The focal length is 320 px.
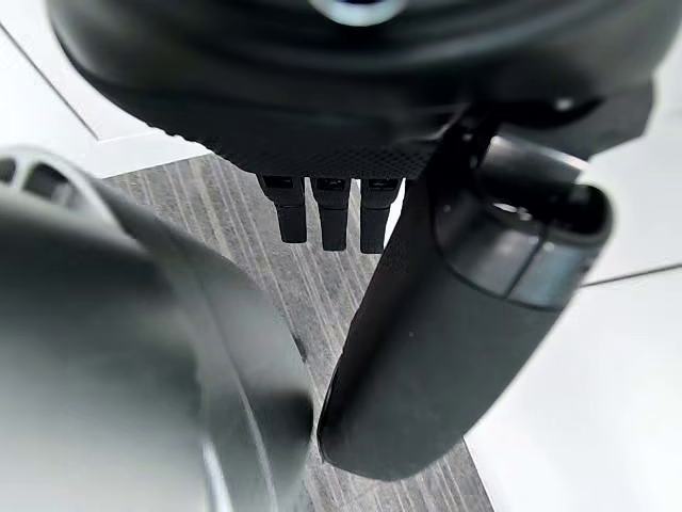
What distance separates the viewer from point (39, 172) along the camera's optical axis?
0.055 metres

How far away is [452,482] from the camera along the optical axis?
0.552m

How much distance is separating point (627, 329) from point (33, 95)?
62.3 cm

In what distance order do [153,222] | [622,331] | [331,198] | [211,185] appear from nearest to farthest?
1. [153,222]
2. [331,198]
3. [622,331]
4. [211,185]

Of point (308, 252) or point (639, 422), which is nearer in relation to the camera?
point (639, 422)

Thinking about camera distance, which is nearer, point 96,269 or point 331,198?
point 96,269

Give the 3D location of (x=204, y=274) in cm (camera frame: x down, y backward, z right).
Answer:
(0.1, -6.4, -3.0)

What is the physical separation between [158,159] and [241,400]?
1.954 ft

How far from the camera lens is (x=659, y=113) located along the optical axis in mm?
176

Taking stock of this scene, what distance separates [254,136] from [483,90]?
41 mm

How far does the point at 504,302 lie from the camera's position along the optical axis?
0.045 meters

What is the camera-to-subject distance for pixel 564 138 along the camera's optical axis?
0.046 meters

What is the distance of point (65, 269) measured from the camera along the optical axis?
0.151 feet

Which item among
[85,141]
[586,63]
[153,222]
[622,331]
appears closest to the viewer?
[586,63]

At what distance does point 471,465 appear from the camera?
56.5 centimetres

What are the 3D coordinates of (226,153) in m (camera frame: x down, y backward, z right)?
(-0.027, -0.071, -0.029)

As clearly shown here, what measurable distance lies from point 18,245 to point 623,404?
0.362 metres

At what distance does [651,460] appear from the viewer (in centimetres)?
25.1

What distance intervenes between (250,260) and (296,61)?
1.802 ft

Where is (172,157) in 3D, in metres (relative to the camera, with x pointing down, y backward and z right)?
(-0.194, -0.538, -0.312)

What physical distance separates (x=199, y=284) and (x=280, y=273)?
1.686 feet

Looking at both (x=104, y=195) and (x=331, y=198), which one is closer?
(x=104, y=195)

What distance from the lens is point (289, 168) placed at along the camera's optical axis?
0.076 metres
